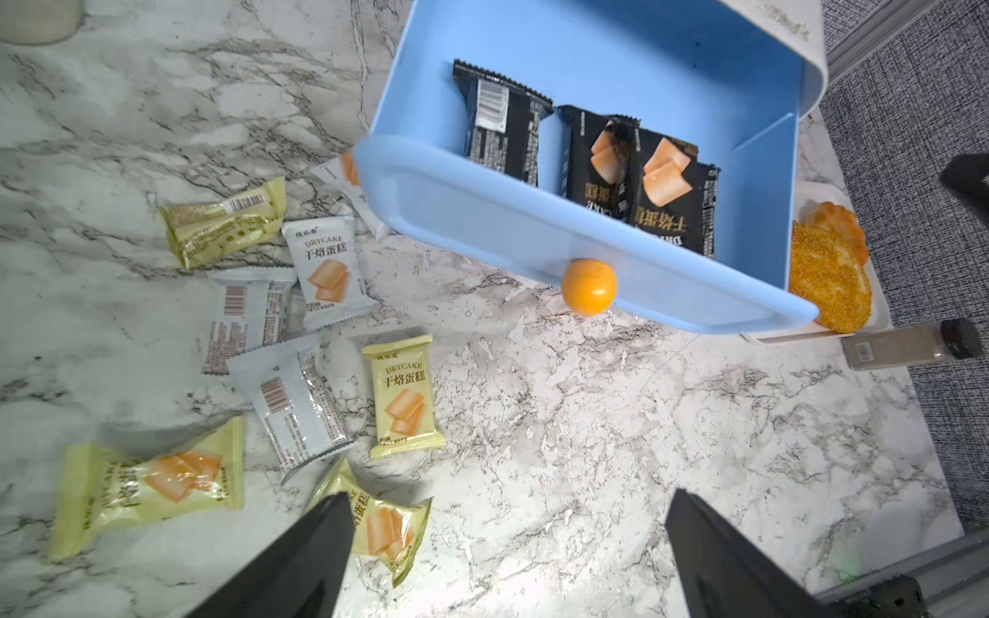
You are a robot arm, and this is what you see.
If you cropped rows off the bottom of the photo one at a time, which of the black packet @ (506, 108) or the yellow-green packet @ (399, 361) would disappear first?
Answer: The yellow-green packet.
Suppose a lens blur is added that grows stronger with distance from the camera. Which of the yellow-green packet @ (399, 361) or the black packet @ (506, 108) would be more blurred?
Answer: The yellow-green packet.
